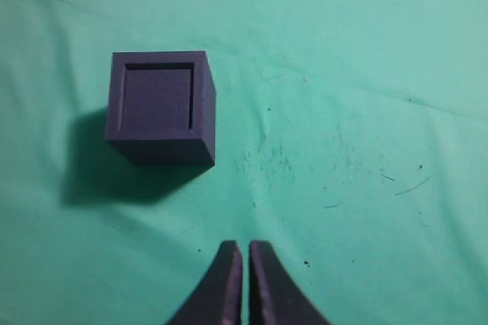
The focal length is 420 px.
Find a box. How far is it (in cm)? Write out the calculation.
Pixel: (162, 152)
Endpoints: (159, 165), (162, 52)
Apparent size = √((162 - 159)² + (165 - 52)²) = 113 px
Real size ≈ 10.9 cm
Distance from the camera = focal length · real size / apparent size = 420 · 10.9 / 113 = 40.5 cm
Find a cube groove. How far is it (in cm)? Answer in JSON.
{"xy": [158, 97], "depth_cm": 35.6}
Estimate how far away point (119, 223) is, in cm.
40.4
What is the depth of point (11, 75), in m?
0.460
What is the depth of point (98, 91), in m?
0.448
